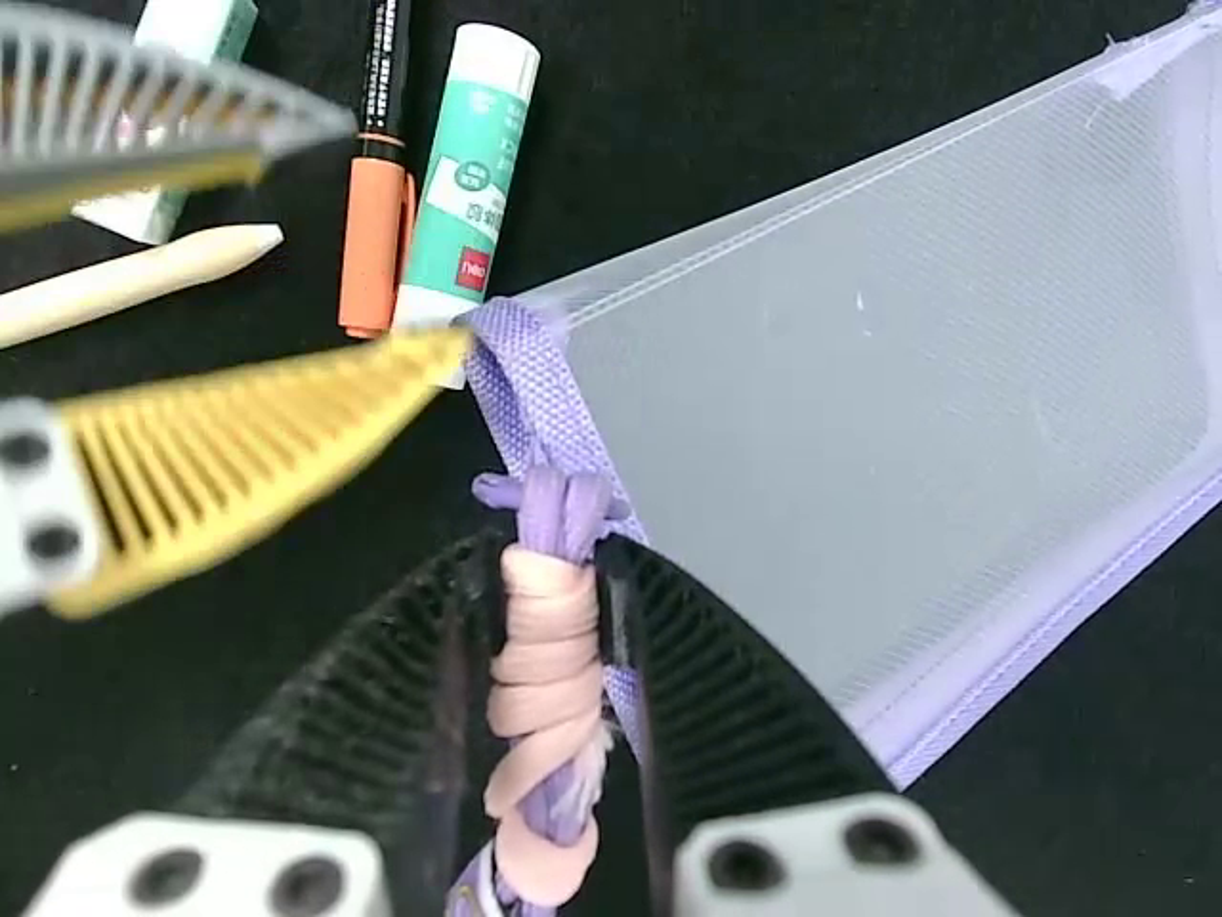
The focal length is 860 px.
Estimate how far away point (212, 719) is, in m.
0.221
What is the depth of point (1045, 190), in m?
0.231
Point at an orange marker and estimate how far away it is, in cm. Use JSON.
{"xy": [379, 182], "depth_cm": 20.1}
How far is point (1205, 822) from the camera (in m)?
0.261
